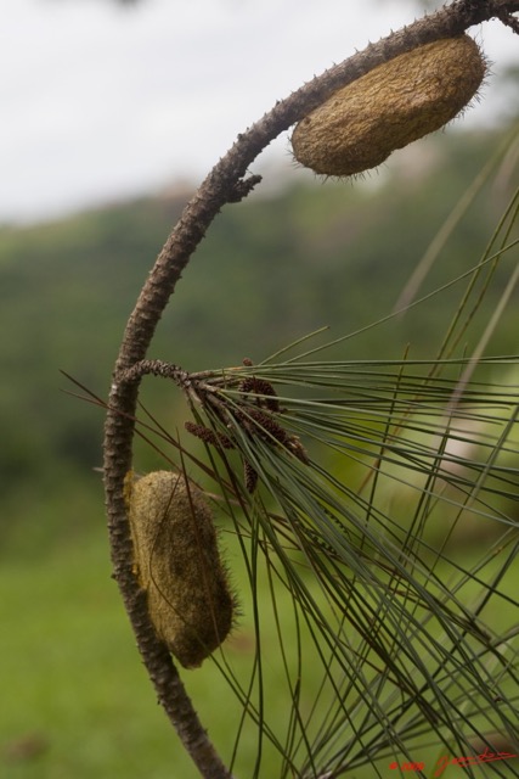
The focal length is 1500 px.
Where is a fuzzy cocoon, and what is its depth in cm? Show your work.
Location: (180, 566)
Edge pixels: (156, 471), (202, 661)
Size in pixels = sqrt((202 - 156)^2 + (661 - 471)^2) = 195 px
True size ≈ 6.0 cm
Depth = focal length * true size / size in pixels = 1500 * 6.0 / 195 = 46.2 cm
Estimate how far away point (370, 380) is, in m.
0.456
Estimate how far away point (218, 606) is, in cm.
46.3
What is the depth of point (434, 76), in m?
0.425
